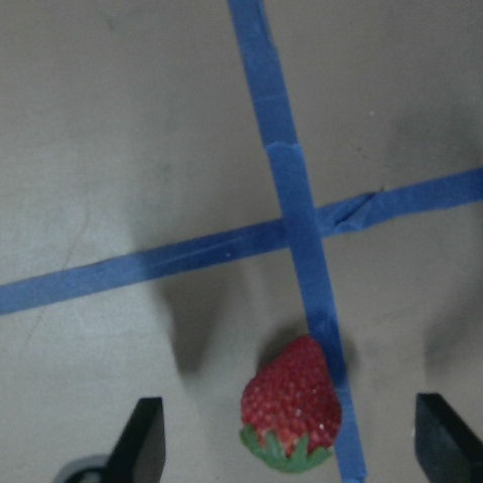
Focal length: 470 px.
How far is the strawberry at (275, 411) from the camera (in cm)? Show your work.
Actual size: about 2.9 cm
Endpoints: (243, 422), (334, 393)
Apparent size = sqrt((334 - 243)^2 + (422 - 393)^2) = 96 px
Depth = focal length * actual size / apparent size = 470 * 2.9 / 96 = 14.2 cm
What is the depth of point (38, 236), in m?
0.144
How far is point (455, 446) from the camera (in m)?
0.119
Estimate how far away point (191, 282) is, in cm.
15.0
